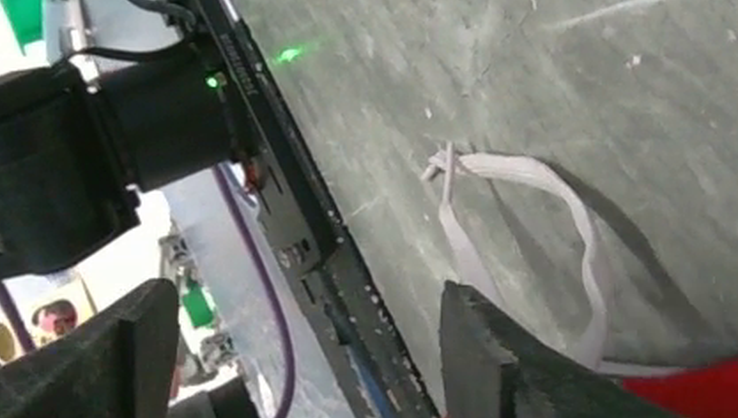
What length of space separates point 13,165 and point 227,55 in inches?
4.40

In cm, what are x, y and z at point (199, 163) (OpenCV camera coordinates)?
(-8.6, -2.3, 38.1)

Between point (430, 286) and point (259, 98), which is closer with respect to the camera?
point (430, 286)

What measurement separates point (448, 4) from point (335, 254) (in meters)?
0.189

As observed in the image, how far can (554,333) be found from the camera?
0.729ft

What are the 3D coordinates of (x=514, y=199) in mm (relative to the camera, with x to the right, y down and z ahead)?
(39, -3, 212)

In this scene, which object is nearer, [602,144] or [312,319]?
[602,144]

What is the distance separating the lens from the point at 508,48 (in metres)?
0.186

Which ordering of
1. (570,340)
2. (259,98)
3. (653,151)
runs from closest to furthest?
(653,151) → (570,340) → (259,98)

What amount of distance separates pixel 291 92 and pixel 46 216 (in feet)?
0.393

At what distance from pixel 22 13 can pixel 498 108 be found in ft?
2.478

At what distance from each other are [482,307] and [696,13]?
64mm

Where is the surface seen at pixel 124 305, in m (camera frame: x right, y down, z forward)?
(-0.039, 0.015, 0.120)

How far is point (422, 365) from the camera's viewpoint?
33.3 cm

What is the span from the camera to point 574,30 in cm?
16.3

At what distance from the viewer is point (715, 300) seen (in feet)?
0.523

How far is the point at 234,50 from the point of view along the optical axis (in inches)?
14.57

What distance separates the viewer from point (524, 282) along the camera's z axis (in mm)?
225

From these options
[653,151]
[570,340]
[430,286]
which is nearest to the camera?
[653,151]

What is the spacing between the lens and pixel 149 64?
0.370 m

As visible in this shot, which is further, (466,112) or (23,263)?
(23,263)

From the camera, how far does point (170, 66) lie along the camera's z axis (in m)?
0.371

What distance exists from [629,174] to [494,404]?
0.284ft
